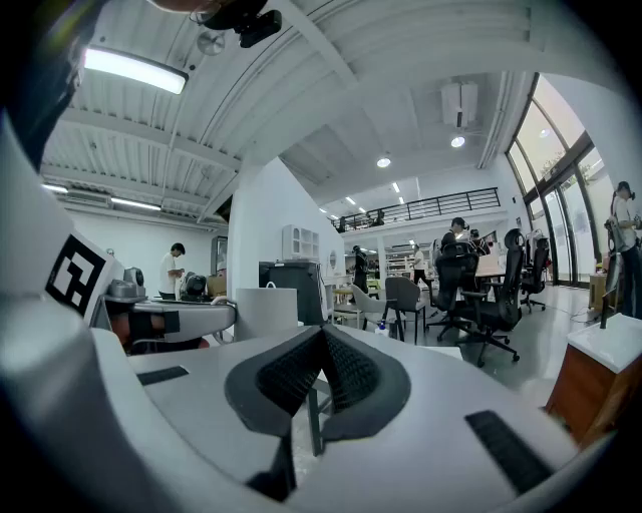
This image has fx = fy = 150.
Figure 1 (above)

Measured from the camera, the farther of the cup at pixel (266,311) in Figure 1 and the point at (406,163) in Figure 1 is the point at (406,163) in Figure 1.
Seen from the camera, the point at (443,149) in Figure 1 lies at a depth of 4.27 m.
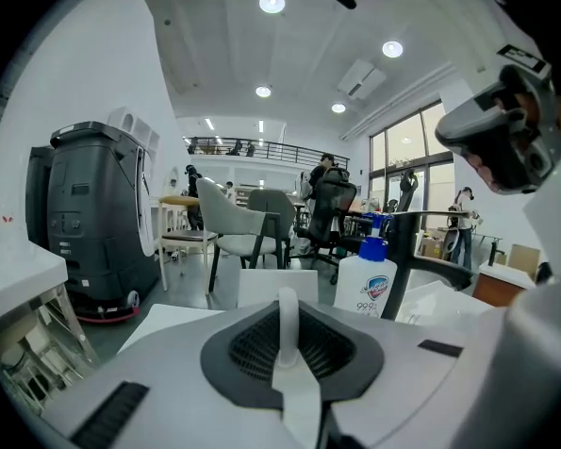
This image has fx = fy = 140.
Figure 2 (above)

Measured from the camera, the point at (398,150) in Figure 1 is 4.97 m away.
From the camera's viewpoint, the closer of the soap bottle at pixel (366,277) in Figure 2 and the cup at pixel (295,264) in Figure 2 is the soap bottle.
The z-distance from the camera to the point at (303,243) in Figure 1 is 3.38 m.
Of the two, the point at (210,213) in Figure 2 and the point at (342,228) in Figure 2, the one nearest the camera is the point at (210,213) in Figure 2.
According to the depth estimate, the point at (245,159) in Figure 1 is 1.79 m from the camera.
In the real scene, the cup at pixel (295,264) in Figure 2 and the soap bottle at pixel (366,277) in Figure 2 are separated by 1.63 m, point to point.
